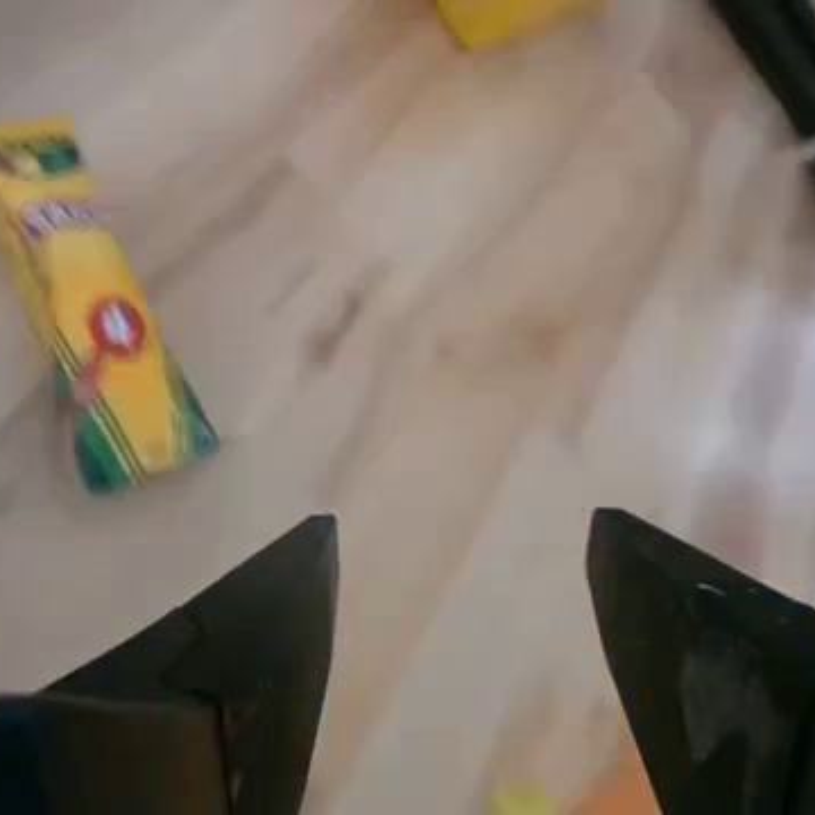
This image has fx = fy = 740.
<question>tool tip to the yellow-and-green crayon packet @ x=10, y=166, distance please
Answer in cm.</question>
<answer>14.4 centimetres</answer>
